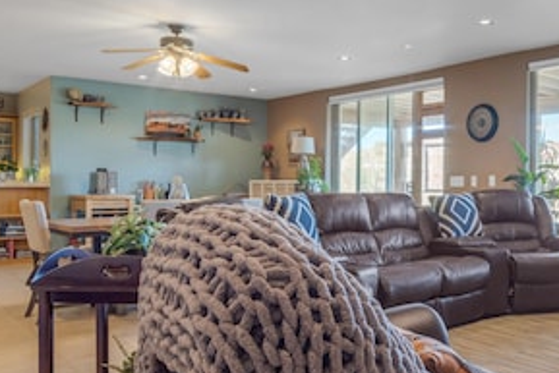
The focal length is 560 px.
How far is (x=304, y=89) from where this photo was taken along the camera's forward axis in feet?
29.6

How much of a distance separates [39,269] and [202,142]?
199 inches

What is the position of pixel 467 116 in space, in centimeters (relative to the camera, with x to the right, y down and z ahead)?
(225, -83, 641)

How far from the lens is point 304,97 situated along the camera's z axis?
9.36 metres

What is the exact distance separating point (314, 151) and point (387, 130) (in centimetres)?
136

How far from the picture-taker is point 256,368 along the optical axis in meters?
0.80

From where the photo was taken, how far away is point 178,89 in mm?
9377

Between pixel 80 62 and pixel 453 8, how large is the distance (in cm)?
487

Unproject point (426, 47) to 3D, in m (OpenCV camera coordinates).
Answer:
(1.59, -1.50, 5.83)

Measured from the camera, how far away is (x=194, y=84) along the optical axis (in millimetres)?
8942

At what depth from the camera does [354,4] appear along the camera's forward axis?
454cm

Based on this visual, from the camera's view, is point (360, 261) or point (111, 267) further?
point (360, 261)

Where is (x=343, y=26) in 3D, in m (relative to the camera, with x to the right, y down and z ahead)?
(0.62, -1.49, 5.19)

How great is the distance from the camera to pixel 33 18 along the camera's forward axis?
5.49m

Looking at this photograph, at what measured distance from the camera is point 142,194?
907 cm

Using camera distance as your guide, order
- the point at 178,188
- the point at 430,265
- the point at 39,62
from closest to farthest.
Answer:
1. the point at 430,265
2. the point at 39,62
3. the point at 178,188

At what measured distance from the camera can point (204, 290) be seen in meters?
0.91

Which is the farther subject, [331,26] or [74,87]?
[74,87]

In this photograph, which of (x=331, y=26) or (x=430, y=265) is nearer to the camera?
(x=430, y=265)

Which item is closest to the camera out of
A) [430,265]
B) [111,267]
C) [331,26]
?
[111,267]

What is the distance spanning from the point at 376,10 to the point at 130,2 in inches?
78.0

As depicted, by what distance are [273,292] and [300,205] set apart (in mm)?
3652

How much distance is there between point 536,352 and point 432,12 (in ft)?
9.39
